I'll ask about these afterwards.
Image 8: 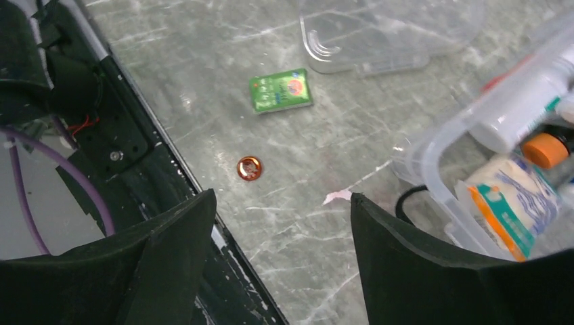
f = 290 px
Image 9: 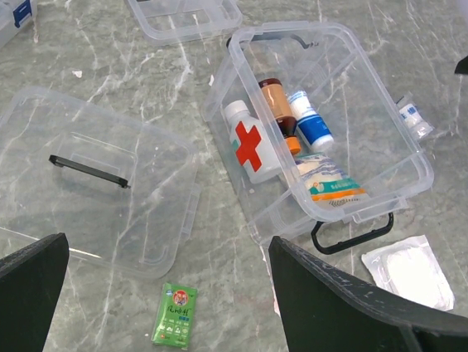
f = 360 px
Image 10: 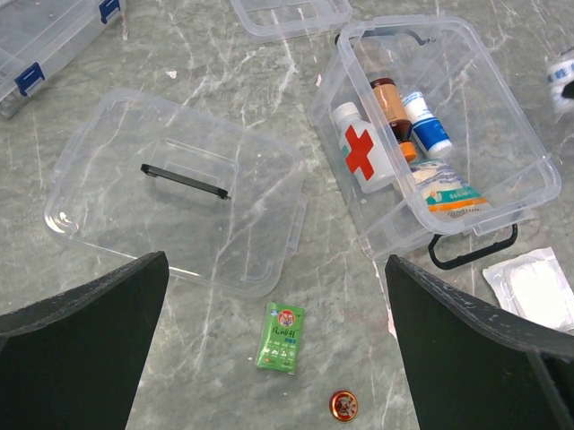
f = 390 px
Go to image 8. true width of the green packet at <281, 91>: 3.6 centimetres.
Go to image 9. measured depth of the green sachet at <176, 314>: 34.7 centimetres.
